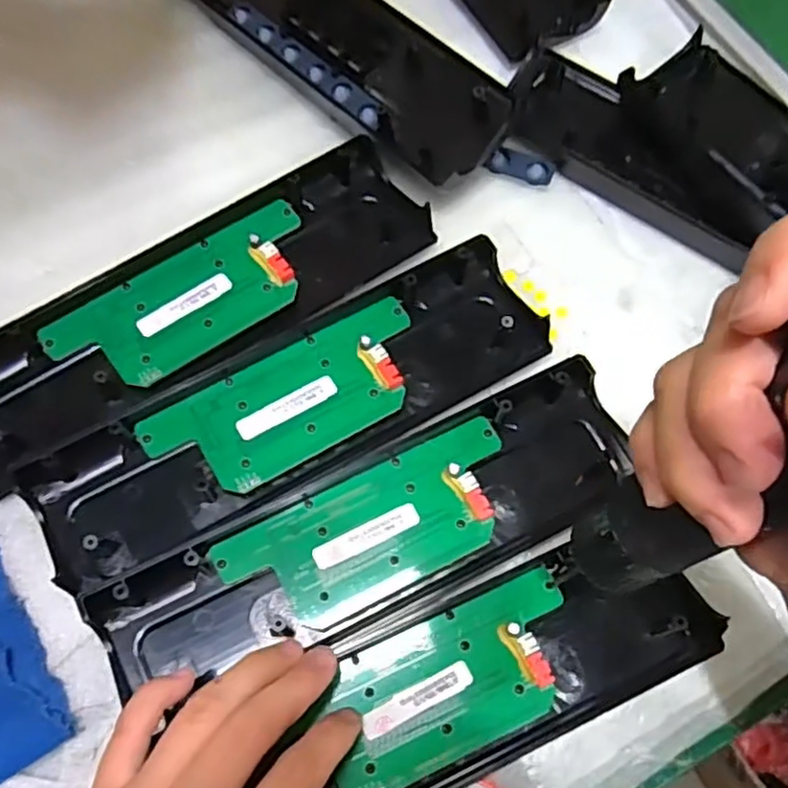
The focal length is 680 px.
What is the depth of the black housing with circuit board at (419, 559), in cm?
30.1
